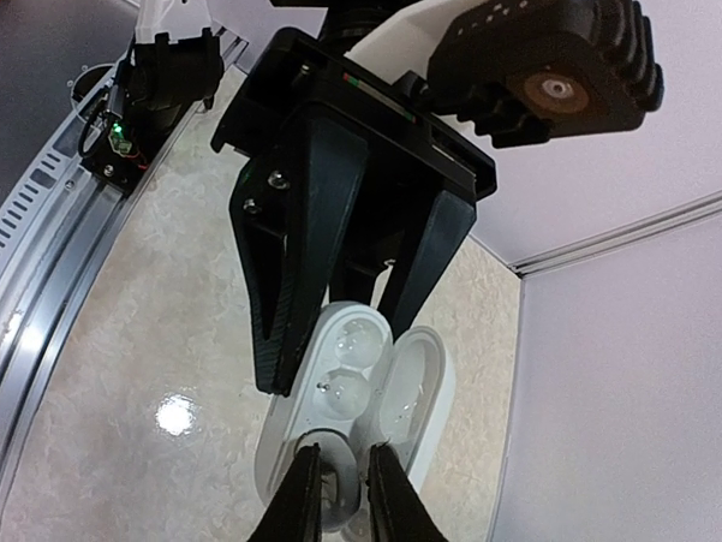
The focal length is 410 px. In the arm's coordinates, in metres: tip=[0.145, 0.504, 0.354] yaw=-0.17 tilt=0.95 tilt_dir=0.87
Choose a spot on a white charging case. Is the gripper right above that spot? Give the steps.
White charging case: at (368, 391)
Where the gripper would land: (334, 461)
Gap right in the picture ≈ 0.010 m
Gap up in the picture ≈ 0.018 m
Picture right, in the arm's axes = (cos(yaw), sin(yaw)) = (cos(-0.17), sin(-0.17)) = (0.986, -0.169)
Picture up, in the arm's axes = (-sin(yaw), cos(yaw)) = (0.169, 0.986)
Move = gap right * picture right + gap up * picture up = 0.010 * (0.986, -0.169) + 0.018 * (0.169, 0.986) = (0.013, 0.016) m
Target = tip + move = (0.145, 0.504) + (0.013, 0.016) = (0.158, 0.520) m
Length of the move = sqrt(0.013^2 + 0.016^2) = 0.021 m
Lined up (within 0.02 m)? 0.021 >= 0.02, so no
